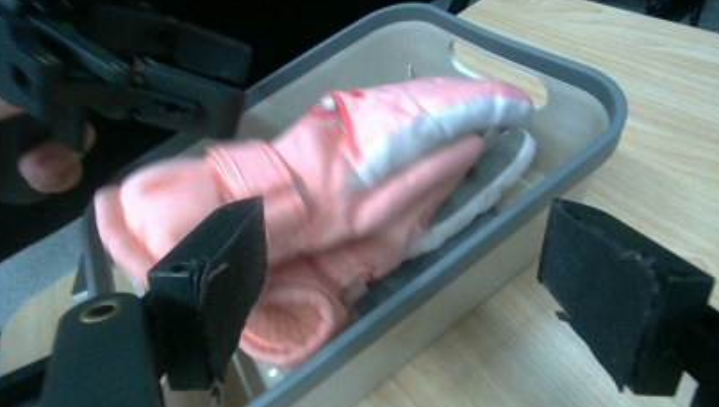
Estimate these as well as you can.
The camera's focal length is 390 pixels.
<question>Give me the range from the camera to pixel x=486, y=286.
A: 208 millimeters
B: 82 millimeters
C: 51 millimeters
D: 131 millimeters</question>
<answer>A</answer>
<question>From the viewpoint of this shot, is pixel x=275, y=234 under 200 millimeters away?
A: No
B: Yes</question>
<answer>B</answer>
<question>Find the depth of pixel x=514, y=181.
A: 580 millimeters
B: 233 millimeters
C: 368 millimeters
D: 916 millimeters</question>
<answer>B</answer>
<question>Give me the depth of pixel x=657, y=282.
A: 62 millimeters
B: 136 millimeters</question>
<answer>A</answer>
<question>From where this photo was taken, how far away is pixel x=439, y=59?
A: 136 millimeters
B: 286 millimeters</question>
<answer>B</answer>
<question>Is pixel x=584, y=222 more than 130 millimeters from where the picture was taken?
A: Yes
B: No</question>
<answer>B</answer>
